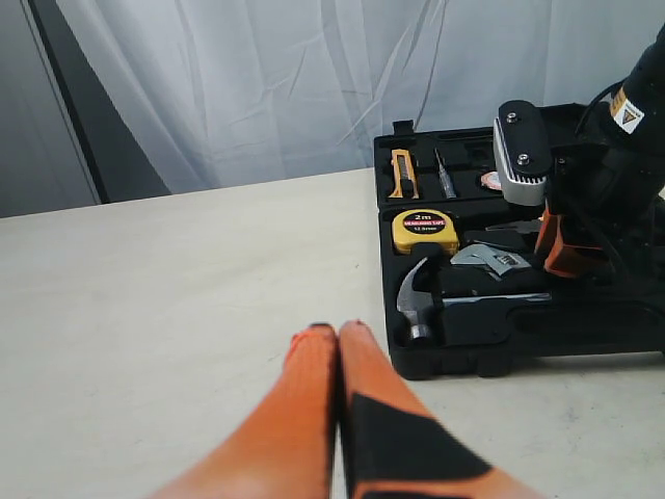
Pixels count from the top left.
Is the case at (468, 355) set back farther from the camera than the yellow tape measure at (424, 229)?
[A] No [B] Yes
[A] No
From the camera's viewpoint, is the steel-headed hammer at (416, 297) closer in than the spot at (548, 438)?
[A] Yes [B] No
[B] No
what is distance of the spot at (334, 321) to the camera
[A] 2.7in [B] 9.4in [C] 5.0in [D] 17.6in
[D] 17.6in
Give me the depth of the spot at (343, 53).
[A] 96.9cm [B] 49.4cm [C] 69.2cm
[C] 69.2cm
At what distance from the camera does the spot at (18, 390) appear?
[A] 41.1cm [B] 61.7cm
[A] 41.1cm
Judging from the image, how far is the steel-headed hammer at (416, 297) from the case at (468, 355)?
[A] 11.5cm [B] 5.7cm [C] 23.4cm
[B] 5.7cm
